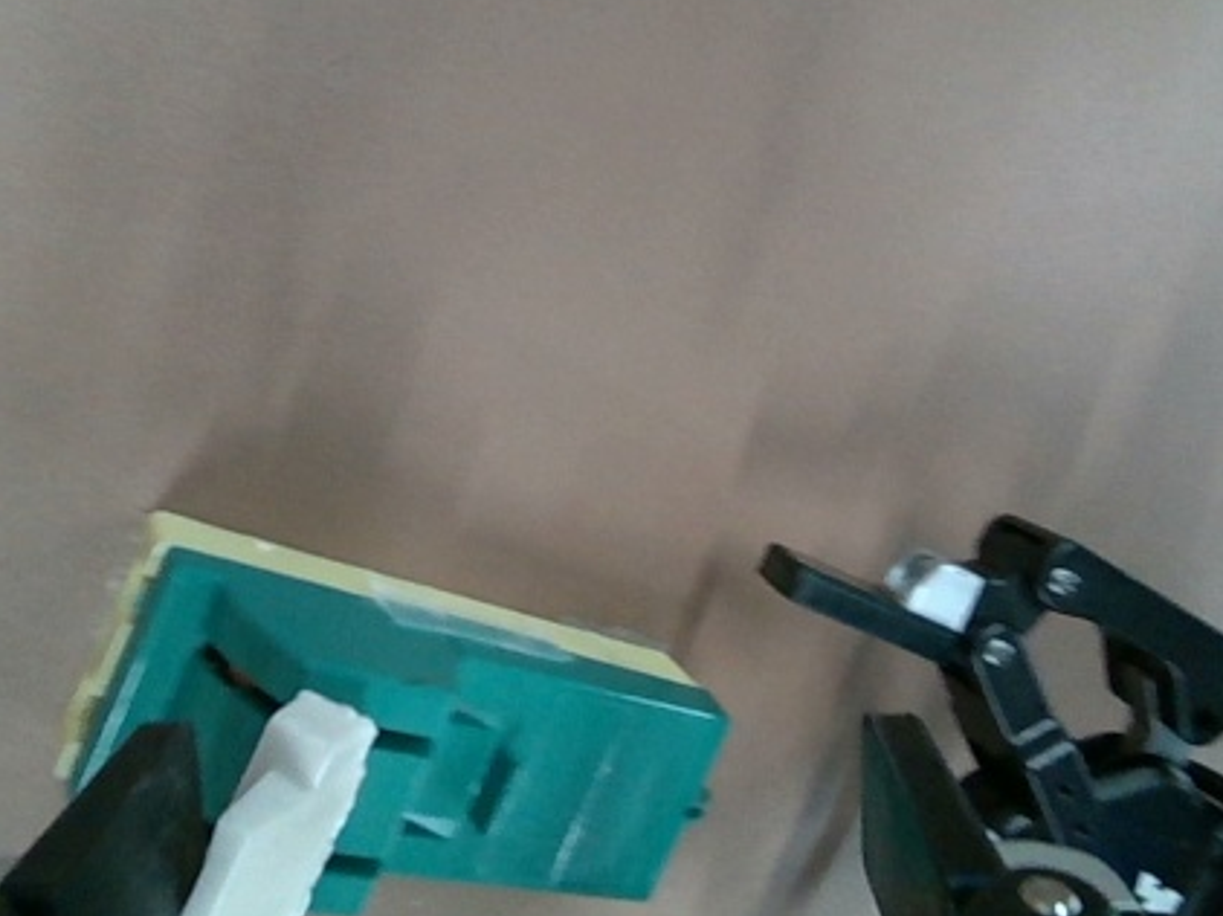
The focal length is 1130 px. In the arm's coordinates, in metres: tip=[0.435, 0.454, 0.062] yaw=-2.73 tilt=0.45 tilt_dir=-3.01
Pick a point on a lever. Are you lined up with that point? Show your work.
Lever: at (268, 830)
Spot straight below the gripper: (434, 600)
Error right in the picture ≈ -0.039 m
Error up in the picture ≈ 0.004 m
Picture right, in the arm's axes = (cos(yaw), sin(yaw)) = (cos(-2.73), sin(-2.73)) = (-0.916, -0.400)
Picture up, in the arm's axes = (-sin(yaw), cos(yaw)) = (0.400, -0.916)
Move = error right * picture right + error up * picture up = -0.039 * (-0.916, -0.400) + 0.004 * (0.400, -0.916) = (0.037, 0.012) m
New position = tip + move = (0.435, 0.454) + (0.037, 0.012) = (0.472, 0.466) m
Distance to move = sqrt(0.037^2 + 0.012^2) = 0.039 m
Lined up (within 0.02 m)? 0.039 >= 0.02, so no
